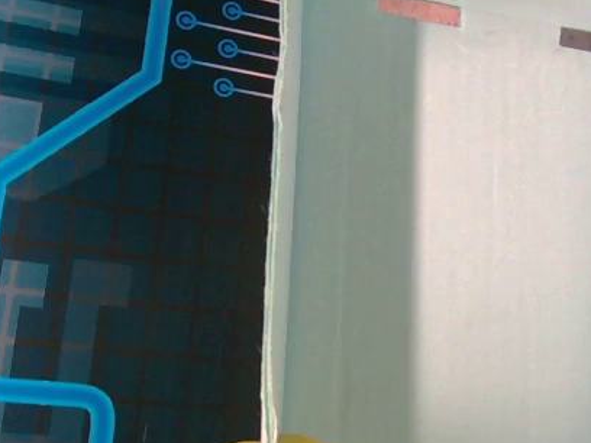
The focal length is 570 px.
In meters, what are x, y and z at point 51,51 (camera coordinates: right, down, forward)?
(-0.200, -0.139, 0.459)

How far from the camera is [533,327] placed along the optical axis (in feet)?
0.415

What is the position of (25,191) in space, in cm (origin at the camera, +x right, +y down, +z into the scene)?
(-21.1, -2.3, 42.9)

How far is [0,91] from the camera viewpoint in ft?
1.444

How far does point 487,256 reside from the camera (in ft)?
0.422

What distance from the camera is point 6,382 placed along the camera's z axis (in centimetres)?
39.6

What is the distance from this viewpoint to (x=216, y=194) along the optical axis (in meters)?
0.472

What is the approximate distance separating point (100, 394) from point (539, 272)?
0.368 metres

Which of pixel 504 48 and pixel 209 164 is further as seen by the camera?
pixel 209 164

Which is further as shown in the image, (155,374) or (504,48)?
(155,374)

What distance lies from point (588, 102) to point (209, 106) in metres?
0.382

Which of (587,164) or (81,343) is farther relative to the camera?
(81,343)

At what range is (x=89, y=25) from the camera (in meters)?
0.472

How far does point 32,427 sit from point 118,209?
0.178m

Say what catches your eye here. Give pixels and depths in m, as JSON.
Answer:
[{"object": "paper box", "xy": [493, 281], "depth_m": 0.127}]

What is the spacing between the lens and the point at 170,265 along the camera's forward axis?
1.472 feet

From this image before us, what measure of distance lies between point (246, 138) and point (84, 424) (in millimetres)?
267

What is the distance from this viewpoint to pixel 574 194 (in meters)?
0.136
